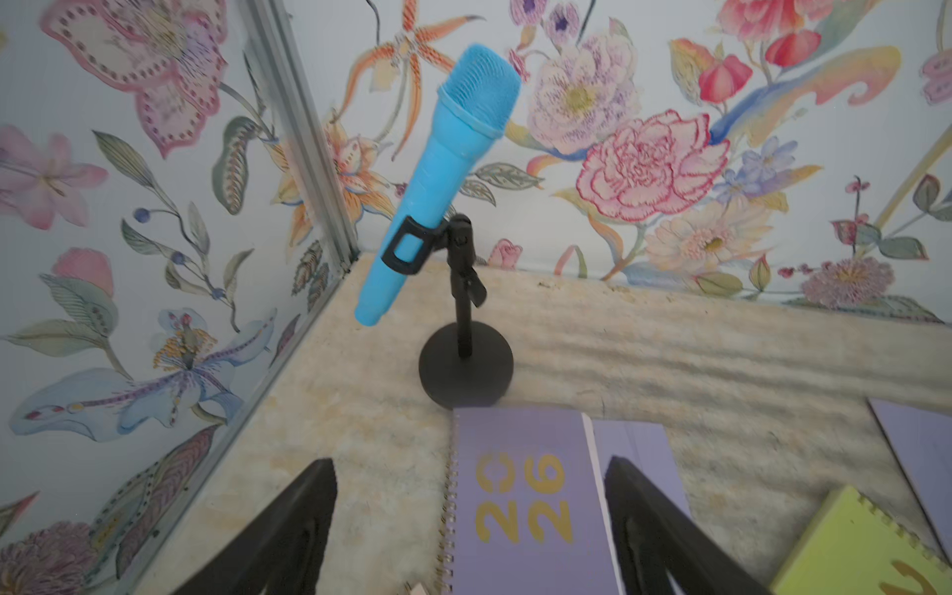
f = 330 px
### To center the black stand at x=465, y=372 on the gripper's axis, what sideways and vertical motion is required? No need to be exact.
Left: 6 mm, down: 159 mm

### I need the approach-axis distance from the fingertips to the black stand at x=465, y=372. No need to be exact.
Approx. 234 mm

